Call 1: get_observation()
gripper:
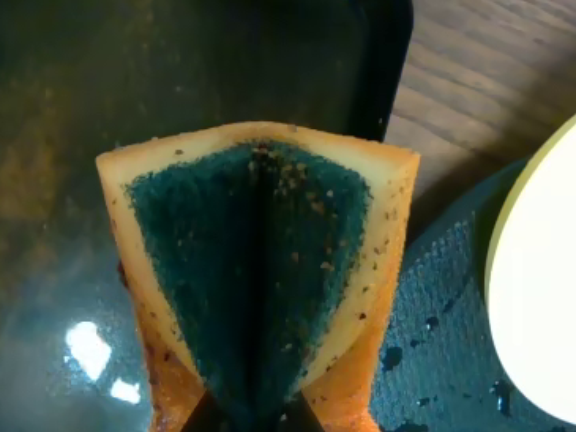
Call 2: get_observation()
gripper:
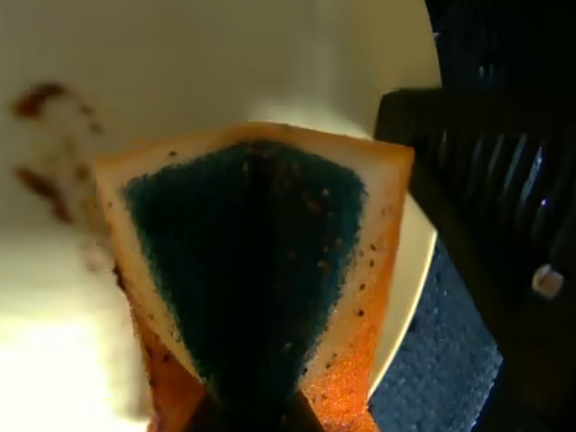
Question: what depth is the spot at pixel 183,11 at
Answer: 4.7 inches

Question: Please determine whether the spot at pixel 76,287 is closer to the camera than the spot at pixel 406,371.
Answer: yes

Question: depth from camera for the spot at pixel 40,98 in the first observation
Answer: 8.6 inches

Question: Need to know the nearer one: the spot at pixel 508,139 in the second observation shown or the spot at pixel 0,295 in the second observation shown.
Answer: the spot at pixel 508,139 in the second observation shown

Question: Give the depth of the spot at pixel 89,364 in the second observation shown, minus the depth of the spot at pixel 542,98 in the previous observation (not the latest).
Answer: -5.1 inches

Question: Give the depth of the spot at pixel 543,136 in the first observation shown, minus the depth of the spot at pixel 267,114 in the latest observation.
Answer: 5.1 inches

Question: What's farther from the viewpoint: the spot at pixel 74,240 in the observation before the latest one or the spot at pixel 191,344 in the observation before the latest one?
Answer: the spot at pixel 74,240 in the observation before the latest one

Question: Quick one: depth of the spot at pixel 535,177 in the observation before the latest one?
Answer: 9.0 inches

